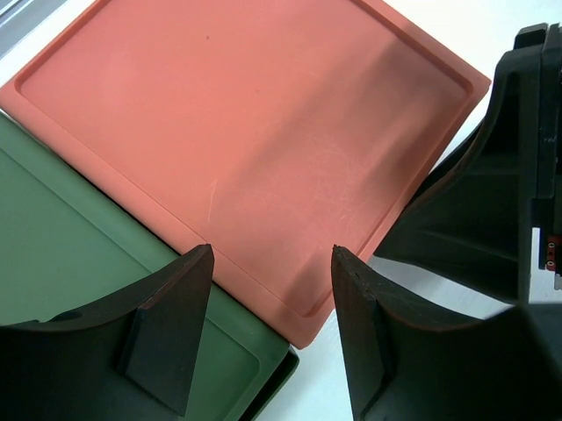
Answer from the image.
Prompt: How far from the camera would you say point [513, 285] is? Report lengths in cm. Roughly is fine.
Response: Approx. 15 cm

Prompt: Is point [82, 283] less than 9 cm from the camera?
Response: No

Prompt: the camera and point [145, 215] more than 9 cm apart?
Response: Yes

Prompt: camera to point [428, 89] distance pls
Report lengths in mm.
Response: Approx. 190 mm

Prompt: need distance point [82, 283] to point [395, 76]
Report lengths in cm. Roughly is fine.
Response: Approx. 19 cm

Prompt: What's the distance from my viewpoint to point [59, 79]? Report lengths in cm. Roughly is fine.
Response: Approx. 17 cm

